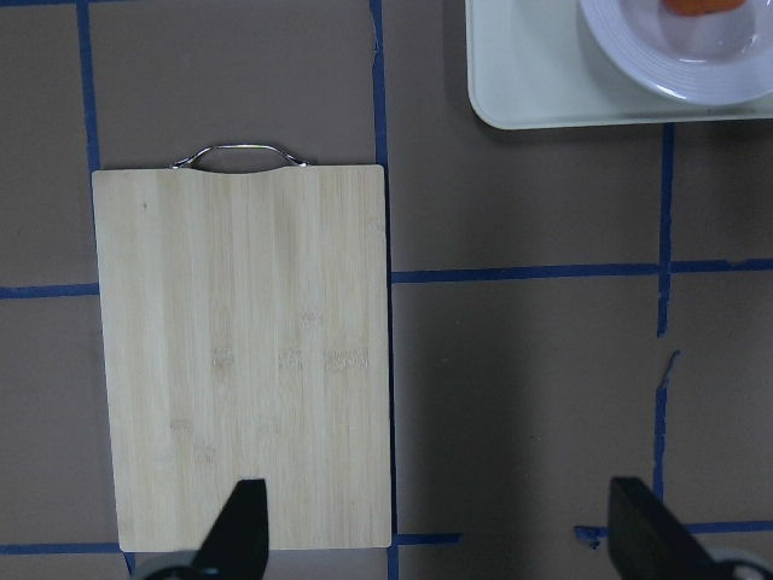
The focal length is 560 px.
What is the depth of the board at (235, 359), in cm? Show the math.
Physical span: about 23.8 cm
Endpoints: (105, 362), (388, 356)
Apparent span = sqrt((388 - 105)^2 + (362 - 356)^2) = 283 px
Distance from the camera = focal length * physical span / apparent span = 560 * 23.8 / 283 = 47.1 cm
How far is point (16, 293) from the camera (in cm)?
47.7
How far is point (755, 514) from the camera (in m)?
0.505
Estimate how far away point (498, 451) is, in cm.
49.7
